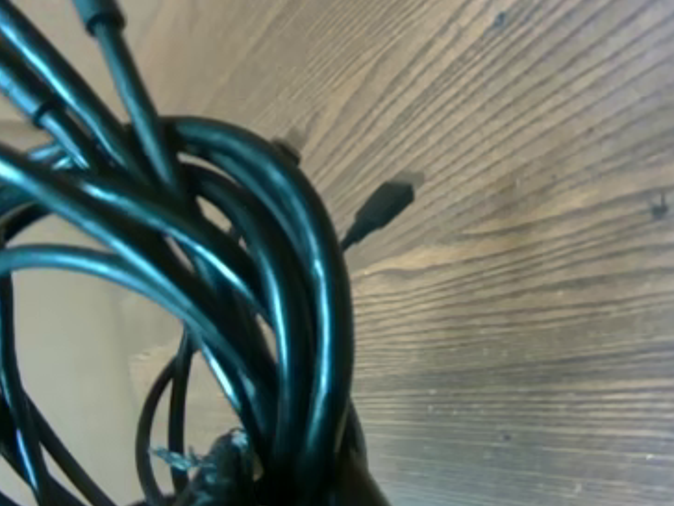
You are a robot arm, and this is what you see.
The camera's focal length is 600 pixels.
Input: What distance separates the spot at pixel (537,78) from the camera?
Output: 28.2 cm
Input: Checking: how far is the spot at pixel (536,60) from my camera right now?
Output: 28.2 cm
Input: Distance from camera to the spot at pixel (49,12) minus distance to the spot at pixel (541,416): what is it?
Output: 34.1 cm
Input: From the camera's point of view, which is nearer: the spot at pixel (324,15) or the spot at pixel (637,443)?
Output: The spot at pixel (637,443)
